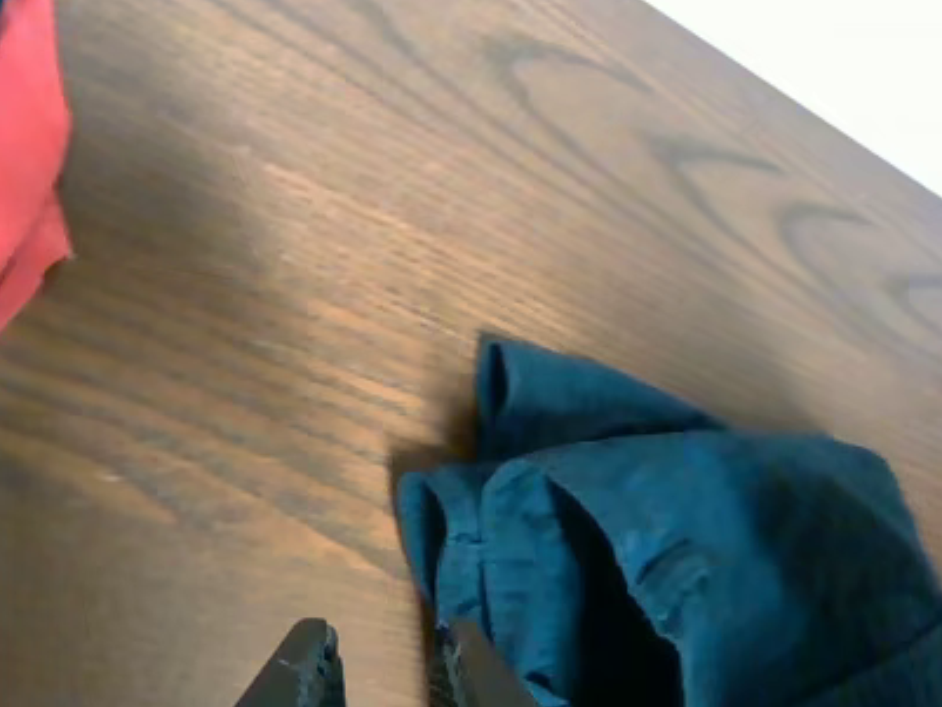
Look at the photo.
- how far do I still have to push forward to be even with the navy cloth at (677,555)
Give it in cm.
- 13.4 centimeters.
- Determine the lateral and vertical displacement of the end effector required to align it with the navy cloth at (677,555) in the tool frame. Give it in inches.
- Right: 3.8 inches / down: 3.6 inches.
